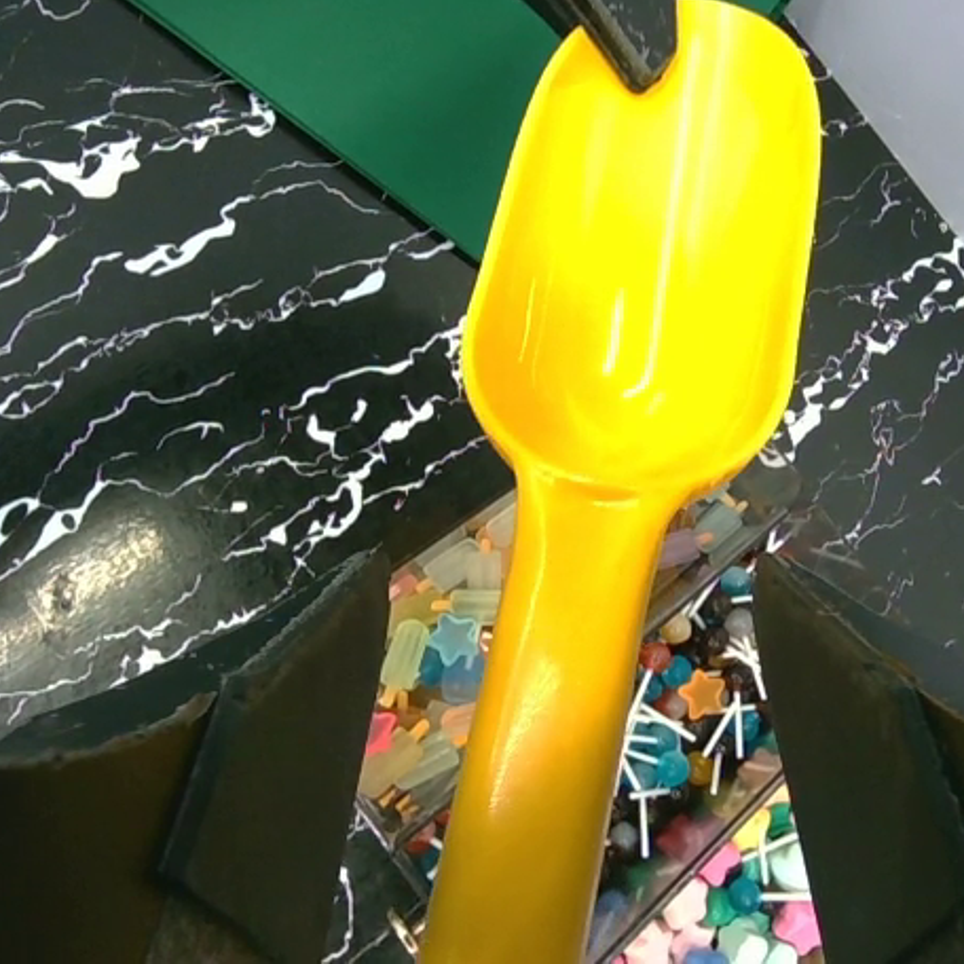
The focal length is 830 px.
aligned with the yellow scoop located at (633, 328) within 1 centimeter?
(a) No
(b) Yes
a
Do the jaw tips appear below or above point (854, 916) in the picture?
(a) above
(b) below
a
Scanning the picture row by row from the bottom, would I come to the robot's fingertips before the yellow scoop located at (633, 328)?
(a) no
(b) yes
b
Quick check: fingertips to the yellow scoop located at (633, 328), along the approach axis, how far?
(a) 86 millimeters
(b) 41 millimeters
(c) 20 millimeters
b
